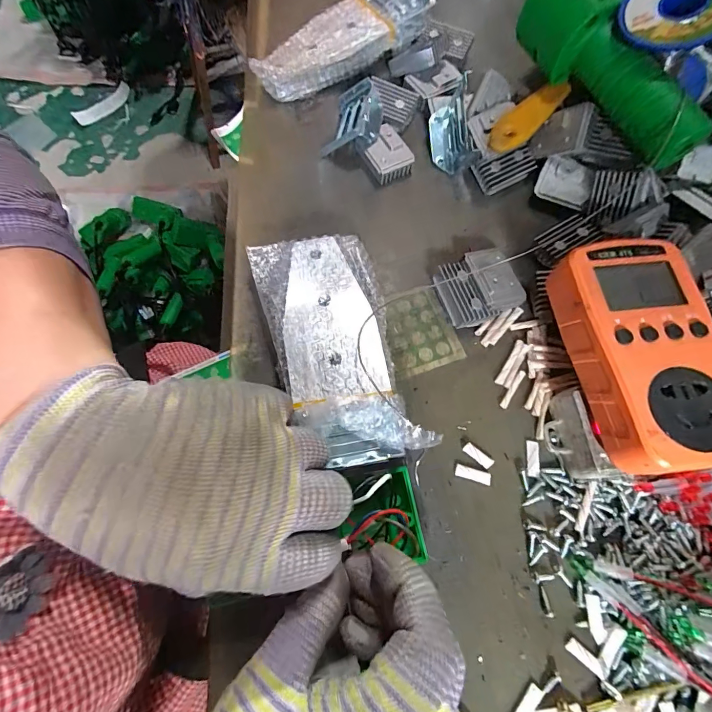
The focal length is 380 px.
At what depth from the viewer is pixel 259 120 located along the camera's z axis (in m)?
0.331

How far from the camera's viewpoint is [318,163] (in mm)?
311

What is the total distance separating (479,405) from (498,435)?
22 millimetres

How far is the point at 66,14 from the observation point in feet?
4.006

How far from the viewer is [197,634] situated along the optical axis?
272 mm

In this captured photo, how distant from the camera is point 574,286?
22.5 cm

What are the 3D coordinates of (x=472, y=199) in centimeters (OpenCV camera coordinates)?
(9.2, -12.6, 31.2)

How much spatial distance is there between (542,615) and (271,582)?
0.562 feet

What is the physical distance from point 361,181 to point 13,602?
0.323 metres

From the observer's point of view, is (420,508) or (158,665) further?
(158,665)

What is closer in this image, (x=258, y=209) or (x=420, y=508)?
(x=420, y=508)

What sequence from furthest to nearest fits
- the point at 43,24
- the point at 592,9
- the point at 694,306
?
the point at 43,24
the point at 592,9
the point at 694,306

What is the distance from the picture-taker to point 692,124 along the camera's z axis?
24.0 cm

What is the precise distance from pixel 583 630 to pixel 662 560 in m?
0.061

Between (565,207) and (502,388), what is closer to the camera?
(502,388)

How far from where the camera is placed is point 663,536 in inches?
9.17

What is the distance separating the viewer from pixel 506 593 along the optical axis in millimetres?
229

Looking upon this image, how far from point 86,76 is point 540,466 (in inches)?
69.84

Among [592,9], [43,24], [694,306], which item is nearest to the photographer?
[694,306]

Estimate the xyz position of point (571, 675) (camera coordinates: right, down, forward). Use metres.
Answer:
(0.117, 0.176, 0.217)

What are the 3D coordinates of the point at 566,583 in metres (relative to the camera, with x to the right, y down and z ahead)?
(0.121, 0.131, 0.229)

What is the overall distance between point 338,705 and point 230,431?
10.4 centimetres

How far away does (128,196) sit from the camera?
3.743 feet
